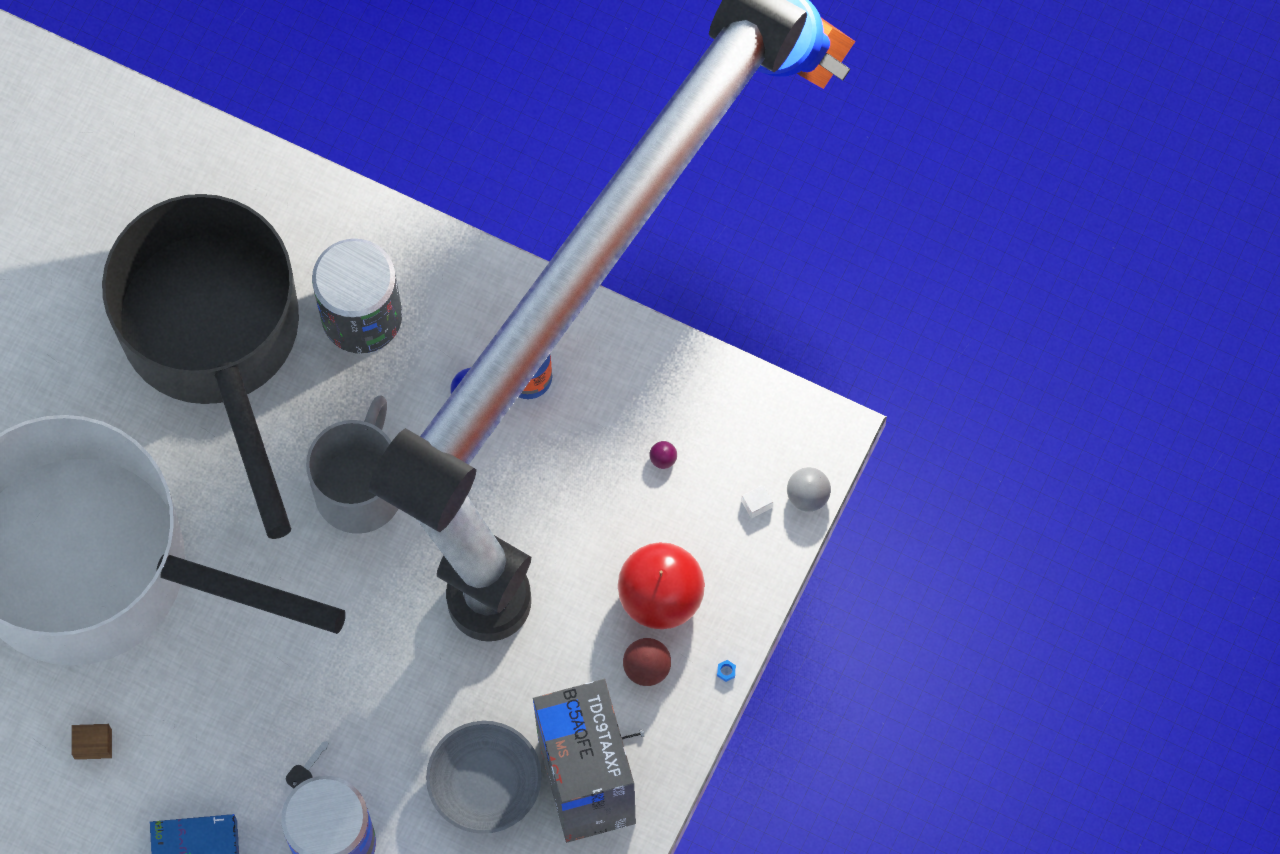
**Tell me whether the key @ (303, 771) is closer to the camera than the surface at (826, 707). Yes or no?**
Yes

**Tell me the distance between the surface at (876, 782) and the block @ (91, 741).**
About 3.7 feet

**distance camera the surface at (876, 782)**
About 14.7 feet

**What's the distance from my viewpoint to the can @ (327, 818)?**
About 11.6 feet

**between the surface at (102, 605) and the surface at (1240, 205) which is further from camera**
The surface at (1240, 205)

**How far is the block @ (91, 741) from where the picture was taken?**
About 11.9 feet

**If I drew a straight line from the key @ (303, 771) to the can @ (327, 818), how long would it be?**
About 0.4 feet

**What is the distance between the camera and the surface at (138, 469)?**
About 12.2 feet

